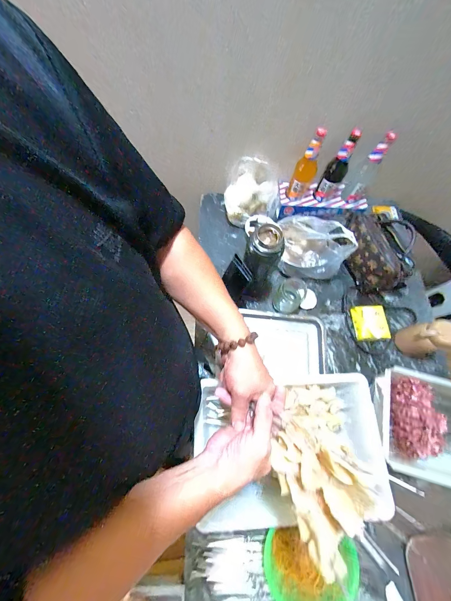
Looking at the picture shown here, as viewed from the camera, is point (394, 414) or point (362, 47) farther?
point (394, 414)

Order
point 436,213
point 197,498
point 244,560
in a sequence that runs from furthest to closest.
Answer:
point 436,213 > point 244,560 > point 197,498

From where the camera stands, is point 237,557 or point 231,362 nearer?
point 231,362

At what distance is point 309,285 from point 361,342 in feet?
0.729

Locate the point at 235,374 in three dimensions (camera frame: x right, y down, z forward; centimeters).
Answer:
(1.5, 11.2, 36.3)

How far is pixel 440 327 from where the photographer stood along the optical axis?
56.7cm

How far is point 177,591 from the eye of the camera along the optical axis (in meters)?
0.562

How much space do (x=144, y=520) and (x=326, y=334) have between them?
615mm

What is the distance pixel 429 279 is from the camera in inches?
39.52

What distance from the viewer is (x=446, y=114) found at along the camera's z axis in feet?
1.742

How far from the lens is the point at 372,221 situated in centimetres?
70.6

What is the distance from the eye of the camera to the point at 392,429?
0.607m

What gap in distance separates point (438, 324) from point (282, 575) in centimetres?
65.2

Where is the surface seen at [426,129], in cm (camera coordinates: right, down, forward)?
(47.2, -40.1, 56.5)

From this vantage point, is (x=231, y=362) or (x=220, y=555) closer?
(x=231, y=362)

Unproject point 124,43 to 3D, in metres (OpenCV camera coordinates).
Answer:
(-0.224, -0.573, 0.536)

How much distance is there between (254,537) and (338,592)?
6.91 inches

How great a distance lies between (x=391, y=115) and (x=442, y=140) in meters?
0.161

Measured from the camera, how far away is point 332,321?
0.729m

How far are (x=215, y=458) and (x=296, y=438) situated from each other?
0.112 metres

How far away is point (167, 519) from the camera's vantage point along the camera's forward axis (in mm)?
286

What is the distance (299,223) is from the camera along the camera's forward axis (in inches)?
26.53

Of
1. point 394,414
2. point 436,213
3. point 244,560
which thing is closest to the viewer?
point 244,560
